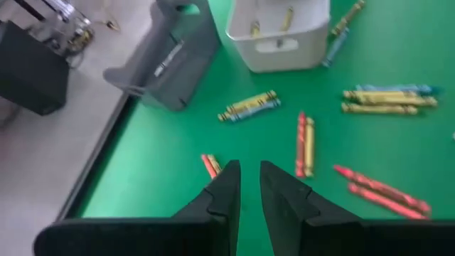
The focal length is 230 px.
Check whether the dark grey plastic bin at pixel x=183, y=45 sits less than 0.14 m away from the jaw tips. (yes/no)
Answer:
no
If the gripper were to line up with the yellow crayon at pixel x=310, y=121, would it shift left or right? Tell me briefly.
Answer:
Right, no doubt.
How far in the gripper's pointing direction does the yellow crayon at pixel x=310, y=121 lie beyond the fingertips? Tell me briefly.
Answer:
0.194 m ahead.
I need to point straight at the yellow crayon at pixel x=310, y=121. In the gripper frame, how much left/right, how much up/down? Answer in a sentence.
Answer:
It's 0.096 m to the right and 0.038 m down.
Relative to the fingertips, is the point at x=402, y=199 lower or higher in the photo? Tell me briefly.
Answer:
In the photo, the point at x=402, y=199 appears lower than the fingertips.
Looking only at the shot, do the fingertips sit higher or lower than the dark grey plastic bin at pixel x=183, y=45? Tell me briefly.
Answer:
The fingertips are lower in the shot.
